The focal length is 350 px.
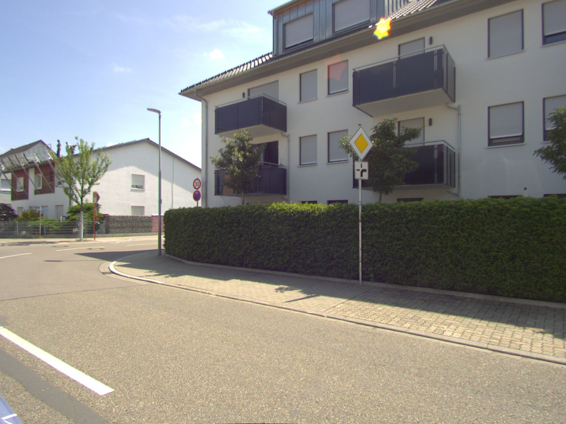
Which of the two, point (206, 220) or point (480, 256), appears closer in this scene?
point (480, 256)

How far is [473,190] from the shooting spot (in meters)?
11.7

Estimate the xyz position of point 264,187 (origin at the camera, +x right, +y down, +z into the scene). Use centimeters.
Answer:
(-80, -98, 1456)

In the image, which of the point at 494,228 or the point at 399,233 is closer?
the point at 494,228

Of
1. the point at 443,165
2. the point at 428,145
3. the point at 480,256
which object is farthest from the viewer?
the point at 428,145

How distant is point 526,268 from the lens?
6.74 meters

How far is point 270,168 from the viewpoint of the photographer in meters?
14.8

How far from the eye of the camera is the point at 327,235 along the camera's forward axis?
360 inches

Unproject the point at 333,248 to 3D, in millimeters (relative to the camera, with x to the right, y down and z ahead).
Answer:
(1247, 887, 8961)

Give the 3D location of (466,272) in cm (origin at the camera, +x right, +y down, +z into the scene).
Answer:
(366, 118, 733)

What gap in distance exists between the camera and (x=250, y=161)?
1163 cm

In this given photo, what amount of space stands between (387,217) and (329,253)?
1.72 m

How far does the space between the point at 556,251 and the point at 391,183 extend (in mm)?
3548

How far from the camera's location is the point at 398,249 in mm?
7980

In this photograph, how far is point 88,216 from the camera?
26.4 meters

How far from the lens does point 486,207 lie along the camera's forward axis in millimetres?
7056

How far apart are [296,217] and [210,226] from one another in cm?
344

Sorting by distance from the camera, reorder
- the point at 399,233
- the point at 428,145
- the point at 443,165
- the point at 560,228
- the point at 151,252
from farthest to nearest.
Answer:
the point at 151,252 > the point at 428,145 > the point at 443,165 > the point at 399,233 > the point at 560,228

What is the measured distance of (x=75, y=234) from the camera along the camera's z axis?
2741 centimetres

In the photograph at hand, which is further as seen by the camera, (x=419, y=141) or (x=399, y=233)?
(x=419, y=141)

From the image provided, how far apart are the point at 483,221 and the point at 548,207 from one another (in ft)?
3.30

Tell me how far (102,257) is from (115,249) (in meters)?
3.78

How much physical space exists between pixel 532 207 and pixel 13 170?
4003 centimetres
